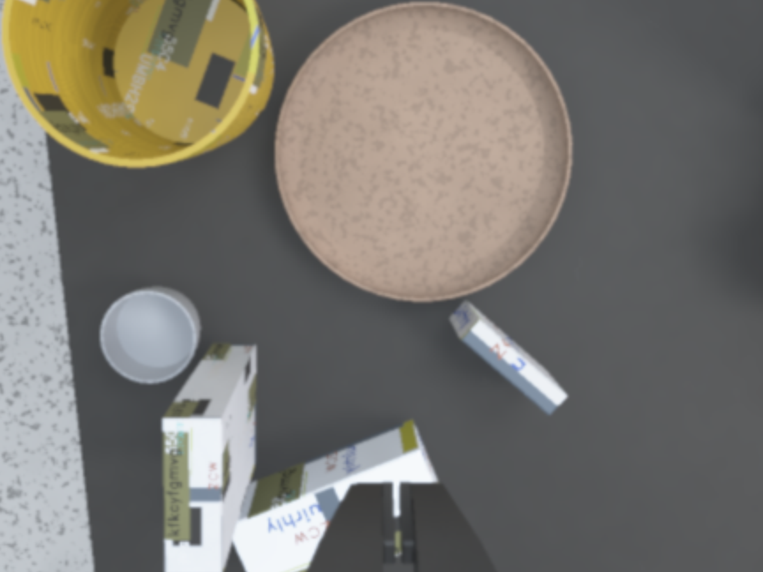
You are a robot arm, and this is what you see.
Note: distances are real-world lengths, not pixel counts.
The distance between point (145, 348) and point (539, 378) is 189 mm.
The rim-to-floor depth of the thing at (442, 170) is 11 mm.
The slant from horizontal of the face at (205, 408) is 90 deg.
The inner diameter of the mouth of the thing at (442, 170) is 136 mm.
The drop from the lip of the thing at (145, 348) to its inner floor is 15 mm.
